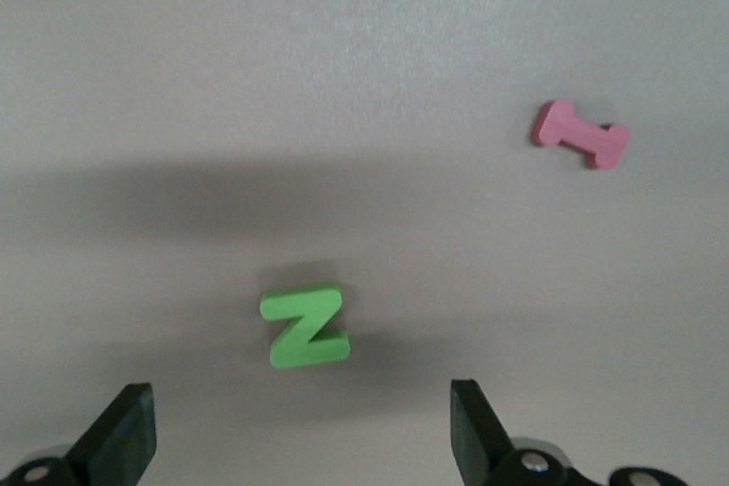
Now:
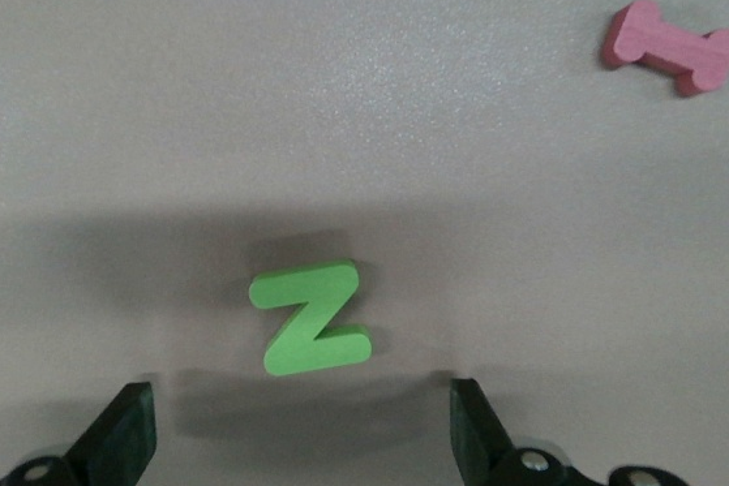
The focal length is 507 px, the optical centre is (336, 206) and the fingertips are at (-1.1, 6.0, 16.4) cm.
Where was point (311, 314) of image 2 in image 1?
[306, 324]
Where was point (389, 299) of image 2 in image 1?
[365, 314]
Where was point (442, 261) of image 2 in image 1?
[406, 286]
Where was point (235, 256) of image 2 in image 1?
[247, 276]
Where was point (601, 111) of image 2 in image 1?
[530, 176]
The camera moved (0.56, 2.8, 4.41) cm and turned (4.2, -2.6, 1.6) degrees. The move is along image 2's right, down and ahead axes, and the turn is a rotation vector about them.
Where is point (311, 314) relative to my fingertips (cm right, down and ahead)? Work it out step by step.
Match in image 1: (306, 324)
Lens distortion: small
With the camera's turn undone = (306, 324) rotated by (-4.2, 2.6, -1.6) degrees = (333, 364)
Disparity in y = 364 - 314 = 50 px
Pixels from centre = 364 - 206 = 158 px
Depth = (focal length * move down - pixels from centre * move ahead) / disparity = (507 * 2.8 - 158 * 4.41) / 50 = (1419.6 - 696.78) / 50 = 722.82 / 50 = 14.5 cm
Right of the camera = (x - centre x) * depth / focal length = (311 - 336) * 14.5 / 507 = -0.7 cm
Down from the camera = (y - centre y) * depth / focal length = (314 - 206) * 14.5 / 507 = 3.1 cm
From the fingertips = (right, down, depth) - fingertips = (-0.7, 3.1, 14.5) - (-1.1, 6.0, 16.4) = (0.4, -2.9, -1.9) cm
Between the fingers? no
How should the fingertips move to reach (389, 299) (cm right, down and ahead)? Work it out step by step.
Match in image 1: (365, 314)
Lens distortion: small
With the camera's turn undone = (365, 314) rotated by (-4.2, 2.6, -1.6) degrees = (393, 353)
Disparity in y = 353 - 299 = 54 px
Pixels from centre = 353 - 206 = 147 px
Depth = (focal length * move down - pixels from centre * move ahead) / disparity = (507 * 2.8 - 147 * 4.41) / 54 = (1419.6 - 648.27) / 54 = 771.33 / 54 = 14.3 cm
Right of the camera = (x - centre x) * depth / focal length = (389 - 336) * 14.3 / 507 = 1.5 cm
Down from the camera = (y - centre y) * depth / focal length = (299 - 206) * 14.3 / 507 = 2.6 cm
From the fingertips = (right, down, depth) - fingertips = (1.5, 2.6, 14.3) - (-1.1, 6.0, 16.4) = (2.6, -3.4, -2.1) cm
Between the fingers? no
